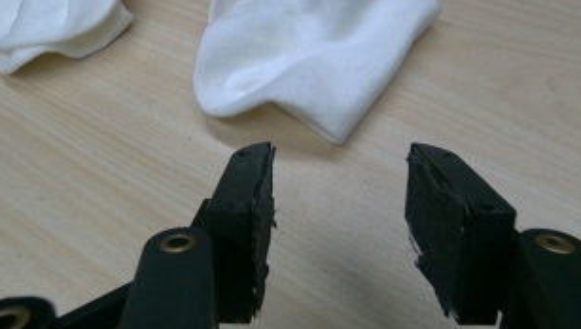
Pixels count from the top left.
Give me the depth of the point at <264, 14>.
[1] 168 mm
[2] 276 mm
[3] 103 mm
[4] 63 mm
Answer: 1
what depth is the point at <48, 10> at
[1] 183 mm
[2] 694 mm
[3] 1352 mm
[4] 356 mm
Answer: 1
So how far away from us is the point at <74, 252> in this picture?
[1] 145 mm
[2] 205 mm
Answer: 1
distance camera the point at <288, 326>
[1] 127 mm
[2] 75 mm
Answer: 1
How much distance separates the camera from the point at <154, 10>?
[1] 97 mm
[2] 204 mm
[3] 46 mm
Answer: 2
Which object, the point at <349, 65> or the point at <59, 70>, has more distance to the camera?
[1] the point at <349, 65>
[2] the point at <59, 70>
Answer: 2
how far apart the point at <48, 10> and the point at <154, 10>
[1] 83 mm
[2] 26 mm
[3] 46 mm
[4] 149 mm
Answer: 3
